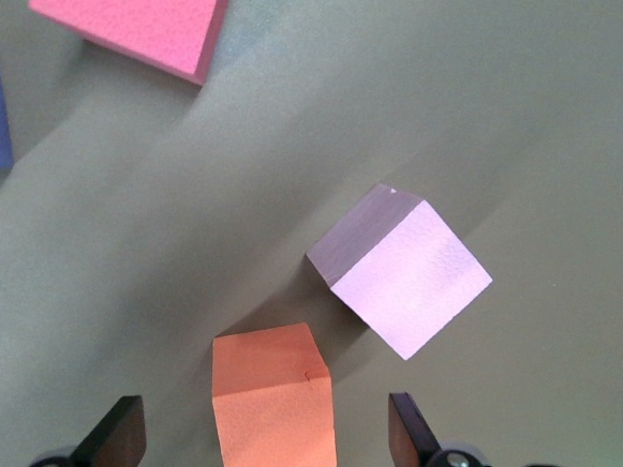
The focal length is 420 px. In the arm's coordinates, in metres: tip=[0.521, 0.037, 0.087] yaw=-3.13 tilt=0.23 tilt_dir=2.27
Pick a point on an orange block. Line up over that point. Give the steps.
Orange block: at (272, 398)
Going straight down, the gripper lands at: (253, 304)
Gap right in the image ≈ 0.005 m
Gap up in the image ≈ -0.024 m
Image right, in the arm's axes = (cos(yaw), sin(yaw)) = (cos(-3.13), sin(-3.13)) = (-1.000, -0.012)
Image up, in the arm's axes = (-sin(yaw), cos(yaw)) = (0.012, -1.000)
Move = gap right × image right + gap up × image up = 0.005 × (-1.000, -0.012) + (-0.024) × (0.012, -1.000) = (-0.005, 0.024) m
Goal = tip + move = (0.521, 0.037) + (-0.005, 0.024) = (0.516, 0.061) m
Distance to move = √((-0.005)² + 0.024²) = 0.025 m
Lined up to begin with (within 0.02 m)? 0.025 ≥ 0.02, so no
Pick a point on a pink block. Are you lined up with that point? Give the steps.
Pink block: at (391, 259)
Going straight down, the gripper lands at: (253, 304)
Gap right in the image ≈ 0.062 m
Gap up in the image ≈ 0.044 m
Image right, in the arm's axes = (cos(yaw), sin(yaw)) = (cos(-3.13), sin(-3.13)) = (-1.000, -0.012)
Image up, in the arm's axes = (-sin(yaw), cos(yaw)) = (0.012, -1.000)
Move = gap right × image right + gap up × image up = 0.062 × (-1.000, -0.012) + 0.044 × (0.012, -1.000) = (-0.061, -0.045) m
Goal = tip + move = (0.521, 0.037) + (-0.061, -0.045) = (0.460, -0.008) m
Distance to move = √((-0.061)² + (-0.045)²) = 0.076 m
Lined up (within 0.02 m)? 0.076 ≥ 0.02, so no
